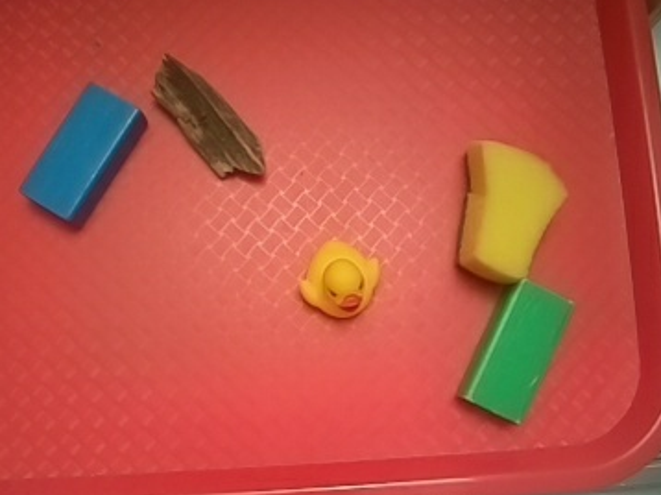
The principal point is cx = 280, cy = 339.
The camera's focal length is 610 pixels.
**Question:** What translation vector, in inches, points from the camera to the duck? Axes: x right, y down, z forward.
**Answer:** (1.1, -1.0, 10.7)

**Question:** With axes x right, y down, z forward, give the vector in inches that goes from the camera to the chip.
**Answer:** (-1.3, -4.1, 11.2)

